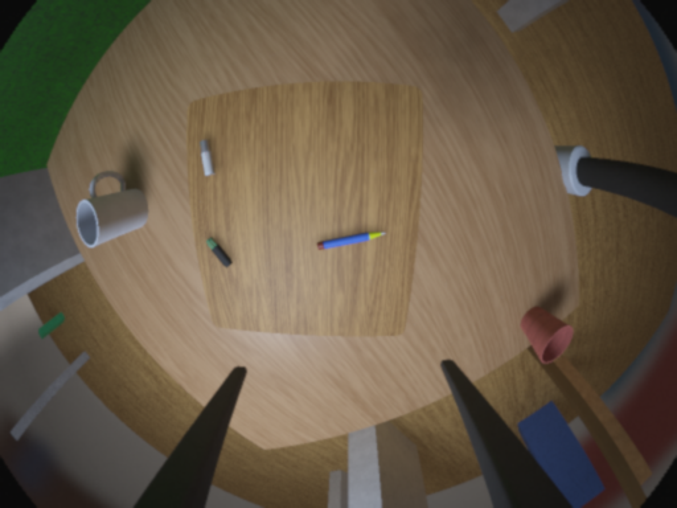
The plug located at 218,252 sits 33 centimetres from the camera.
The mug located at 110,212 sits 24 centimetres from the camera.
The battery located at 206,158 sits 28 centimetres from the camera.
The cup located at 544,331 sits 30 centimetres from the camera.
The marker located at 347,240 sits 32 centimetres from the camera.
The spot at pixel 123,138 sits 28 centimetres from the camera.
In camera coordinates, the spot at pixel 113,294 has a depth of 38 centimetres.
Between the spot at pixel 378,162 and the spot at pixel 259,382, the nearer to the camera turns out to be the spot at pixel 378,162.
